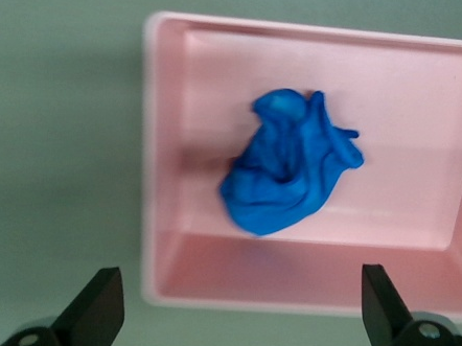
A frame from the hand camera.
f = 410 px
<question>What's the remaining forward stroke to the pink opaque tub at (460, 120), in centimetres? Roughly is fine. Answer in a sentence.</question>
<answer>The pink opaque tub at (460, 120) lies ahead of the gripper tips, along the gripper axis, by 24 centimetres.</answer>
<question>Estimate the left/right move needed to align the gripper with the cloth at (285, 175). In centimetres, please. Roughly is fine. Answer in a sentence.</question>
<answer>The arm's lateral step to align the jaws with the cloth at (285, 175) is 3 centimetres right.</answer>
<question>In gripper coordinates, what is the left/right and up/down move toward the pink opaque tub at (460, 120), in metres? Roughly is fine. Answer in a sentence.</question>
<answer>The in-plane displacement from the gripper axis to the pink opaque tub at (460, 120) amounts to 0.20 metres right and 0.04 metres up.</answer>
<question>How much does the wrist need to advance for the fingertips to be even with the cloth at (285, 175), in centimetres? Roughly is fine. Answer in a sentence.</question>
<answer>The remaining forward travel before the fingers are even with the cloth at (285, 175) is 23 centimetres.</answer>
